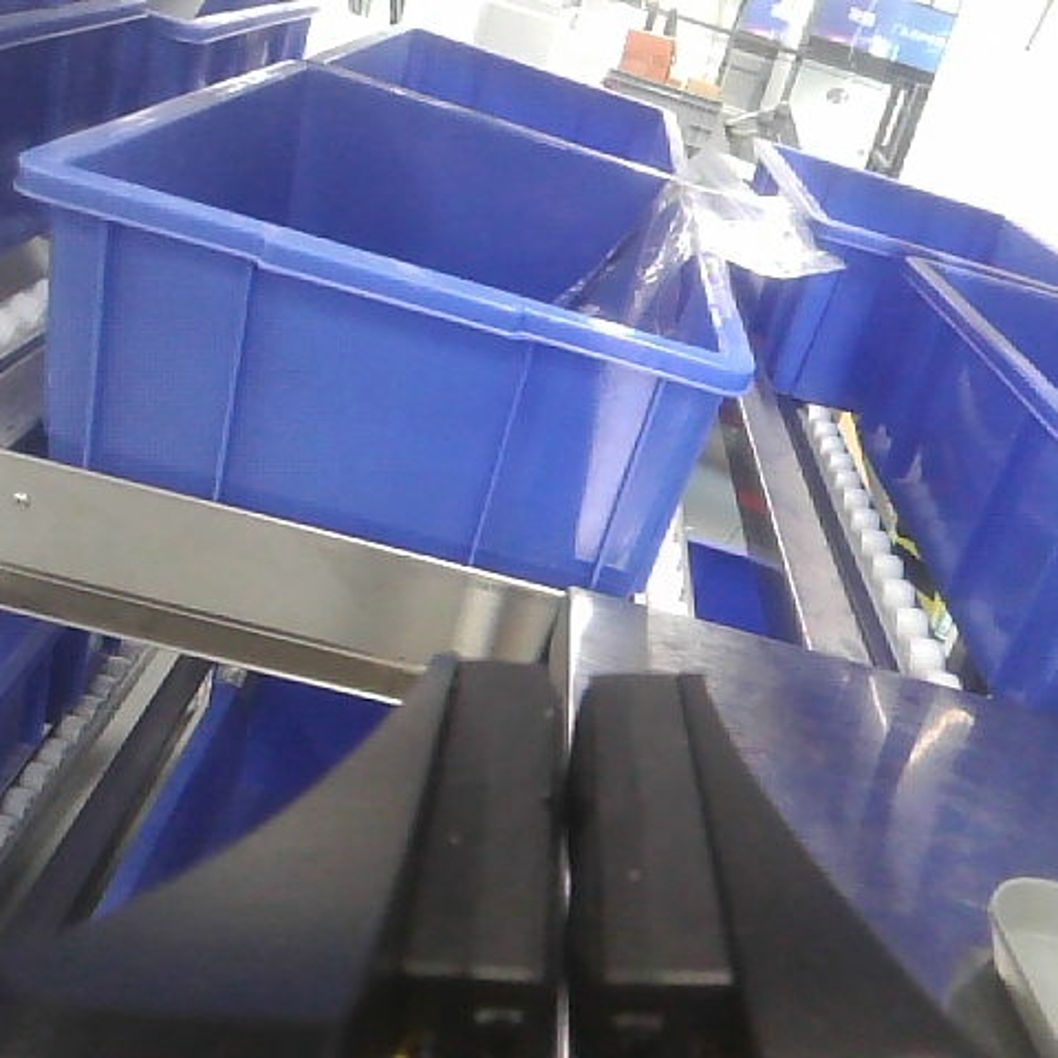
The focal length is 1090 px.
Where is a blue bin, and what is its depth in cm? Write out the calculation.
Location: (309, 329)
Endpoints: (56, 229), (719, 398)
Span in the image = √((719 - 56)² + (398 - 229)²) = 684 px
Real span ≈ 32.4 cm
Depth = focal length · real span / span in the image = 1090 · 32.4 / 684 = 51.6 cm
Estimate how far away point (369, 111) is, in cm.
85.7
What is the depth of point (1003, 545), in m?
0.650
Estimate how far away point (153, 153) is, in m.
0.599
